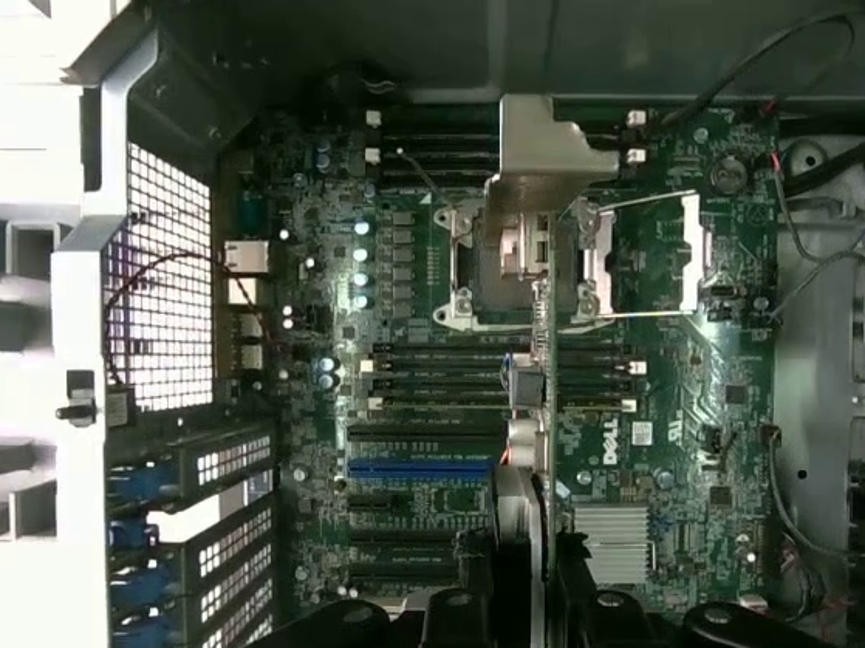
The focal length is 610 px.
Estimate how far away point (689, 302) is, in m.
0.30
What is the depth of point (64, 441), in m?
0.21
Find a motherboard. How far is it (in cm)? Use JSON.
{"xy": [396, 375], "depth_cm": 34.9}
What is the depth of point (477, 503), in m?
0.35
